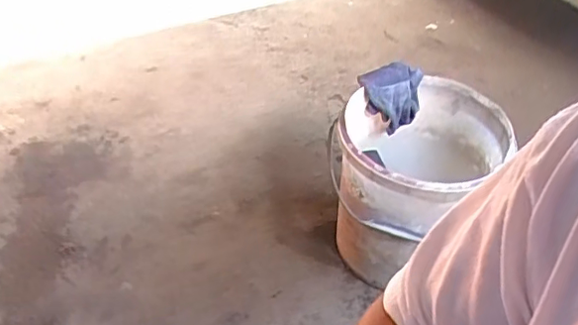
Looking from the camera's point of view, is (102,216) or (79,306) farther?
(102,216)

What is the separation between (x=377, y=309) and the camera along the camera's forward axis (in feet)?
1.453

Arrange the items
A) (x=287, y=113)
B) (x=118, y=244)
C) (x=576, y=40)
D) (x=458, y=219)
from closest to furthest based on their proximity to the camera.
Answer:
(x=458, y=219) < (x=118, y=244) < (x=287, y=113) < (x=576, y=40)

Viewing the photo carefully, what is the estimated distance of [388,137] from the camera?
3.651 ft

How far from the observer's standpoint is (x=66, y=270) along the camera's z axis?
107.5cm

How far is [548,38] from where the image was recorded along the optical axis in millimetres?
1764

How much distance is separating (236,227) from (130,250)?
0.216m

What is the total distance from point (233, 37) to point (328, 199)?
28.30 inches

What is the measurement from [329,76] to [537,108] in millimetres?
602

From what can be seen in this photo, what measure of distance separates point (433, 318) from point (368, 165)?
20.38 inches

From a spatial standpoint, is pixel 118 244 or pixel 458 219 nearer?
pixel 458 219

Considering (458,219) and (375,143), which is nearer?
(458,219)

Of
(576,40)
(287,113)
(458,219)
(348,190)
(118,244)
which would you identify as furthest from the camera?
(576,40)

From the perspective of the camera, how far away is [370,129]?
1114 mm

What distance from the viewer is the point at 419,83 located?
1065 mm

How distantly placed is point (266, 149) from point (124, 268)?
0.451 m

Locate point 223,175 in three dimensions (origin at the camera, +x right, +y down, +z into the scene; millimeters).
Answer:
(-149, 30, 1294)

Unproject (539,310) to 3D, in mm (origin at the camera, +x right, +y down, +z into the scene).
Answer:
(135, 80, 307)

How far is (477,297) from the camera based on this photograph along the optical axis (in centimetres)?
36.0

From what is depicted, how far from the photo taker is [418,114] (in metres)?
1.096

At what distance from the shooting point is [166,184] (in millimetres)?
1278

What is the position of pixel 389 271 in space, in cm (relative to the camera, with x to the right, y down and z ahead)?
(18.3, 20.0, 104.1)

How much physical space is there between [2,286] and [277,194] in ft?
1.846
